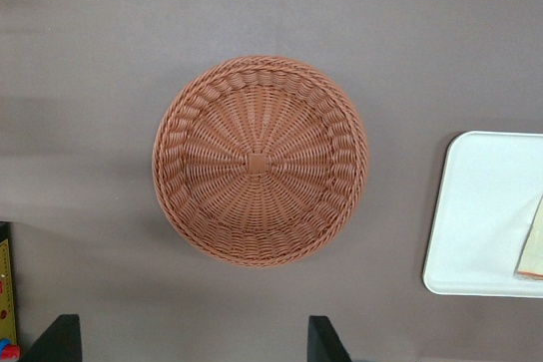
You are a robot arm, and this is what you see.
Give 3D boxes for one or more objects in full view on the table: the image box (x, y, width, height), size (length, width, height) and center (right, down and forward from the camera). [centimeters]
- round wicker basket: [153, 56, 214, 210], [28.3, 28.2, 6.0], [-1.9, -2.3, 55.6] cm

